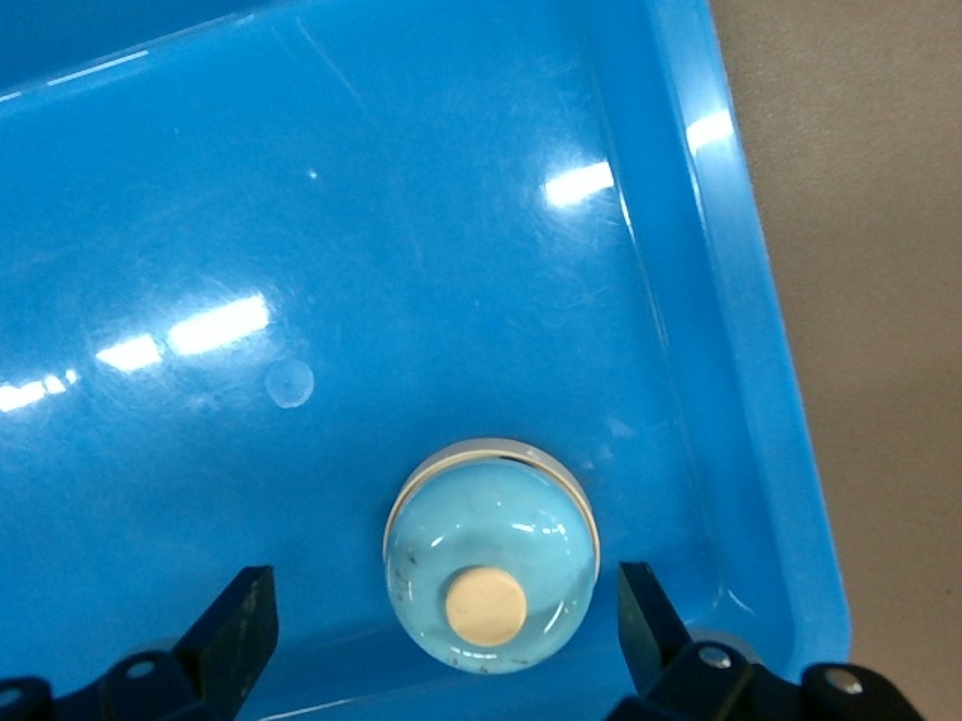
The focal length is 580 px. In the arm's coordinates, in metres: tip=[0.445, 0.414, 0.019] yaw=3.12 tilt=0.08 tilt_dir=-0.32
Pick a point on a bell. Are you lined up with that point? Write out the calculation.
Bell: at (492, 574)
Where the gripper would land: (445, 574)
Gap right in the image ≈ 0.014 m
Gap up in the image ≈ 0.008 m
Image right, in the arm's axes = (cos(yaw), sin(yaw)) = (cos(3.12), sin(3.12)) = (-1.000, 0.022)
Image up, in the arm's axes = (-sin(yaw), cos(yaw)) = (-0.022, -1.000)
Move = gap right * image right + gap up * image up = 0.014 * (-1.000, 0.022) + 0.008 * (-0.022, -1.000) = (-0.014, -0.008) m
Goal = tip + move = (0.445, 0.414) + (-0.014, -0.008) = (0.431, 0.406) m
Length of the move = sqrt((-0.014)^2 + (-0.008)^2) = 0.016 m
Lined up (within 0.02 m)? 0.016 < 0.02, so yes
